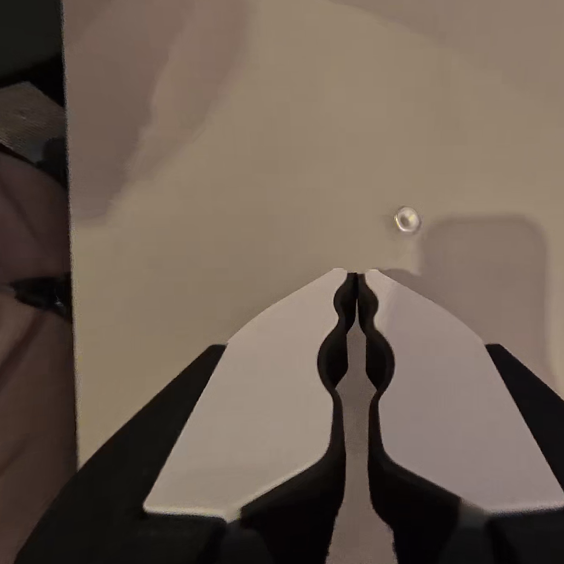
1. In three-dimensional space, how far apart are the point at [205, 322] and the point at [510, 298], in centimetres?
approximately 12.6cm
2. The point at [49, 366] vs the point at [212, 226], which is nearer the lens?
the point at [212, 226]
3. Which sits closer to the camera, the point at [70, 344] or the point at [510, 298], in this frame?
the point at [510, 298]
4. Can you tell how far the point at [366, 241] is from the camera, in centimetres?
approximately 17.9cm
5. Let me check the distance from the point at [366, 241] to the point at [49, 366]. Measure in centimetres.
approximately 21.0cm
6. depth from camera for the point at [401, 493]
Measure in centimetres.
approximately 6.6cm
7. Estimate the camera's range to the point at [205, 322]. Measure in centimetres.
approximately 19.8cm
